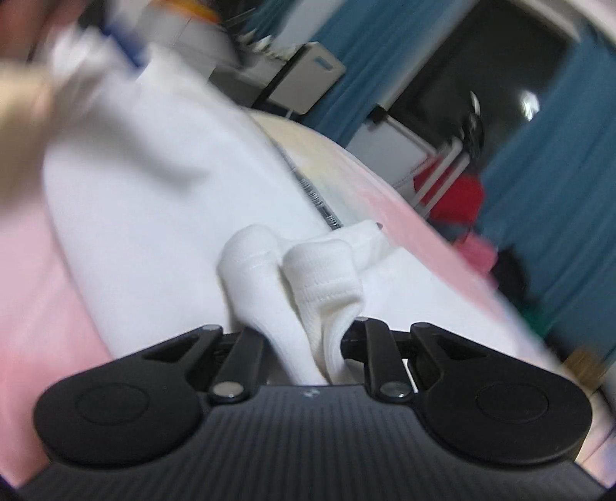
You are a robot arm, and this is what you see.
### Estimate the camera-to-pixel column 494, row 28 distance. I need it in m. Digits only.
1.31

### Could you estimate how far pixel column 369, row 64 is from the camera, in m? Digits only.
1.70

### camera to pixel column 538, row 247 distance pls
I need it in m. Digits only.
1.28

